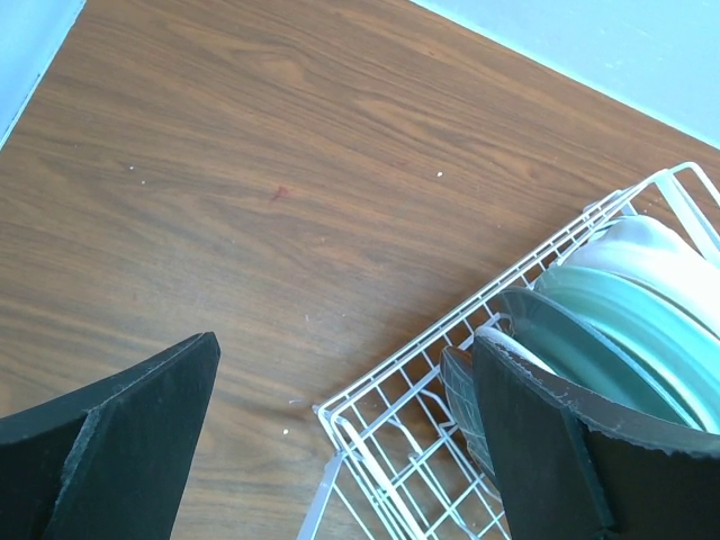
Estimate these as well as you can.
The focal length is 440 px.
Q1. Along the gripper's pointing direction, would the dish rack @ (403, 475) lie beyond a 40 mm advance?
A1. yes

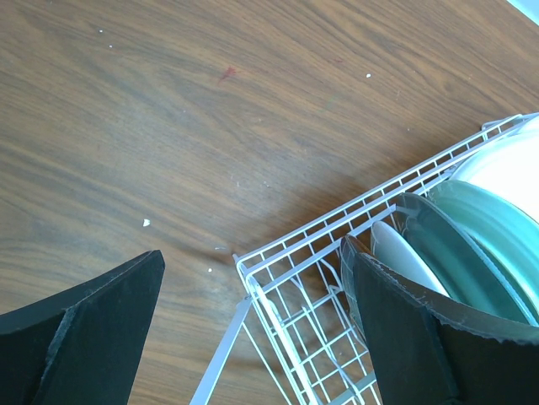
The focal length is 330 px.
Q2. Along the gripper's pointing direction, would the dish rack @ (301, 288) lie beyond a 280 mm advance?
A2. no

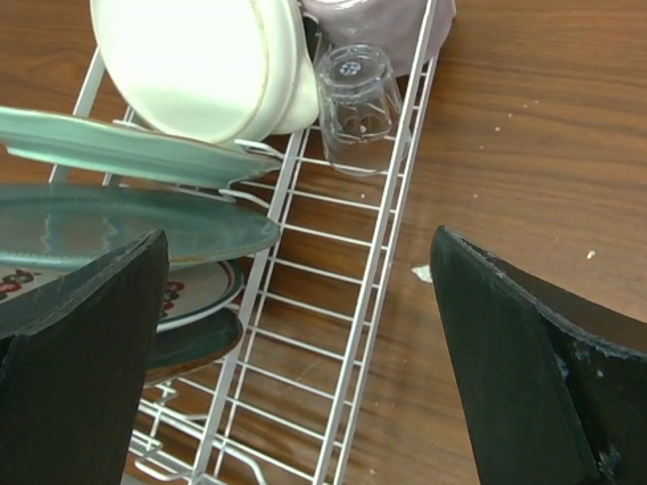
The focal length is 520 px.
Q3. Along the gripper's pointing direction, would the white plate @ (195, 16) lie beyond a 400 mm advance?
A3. no

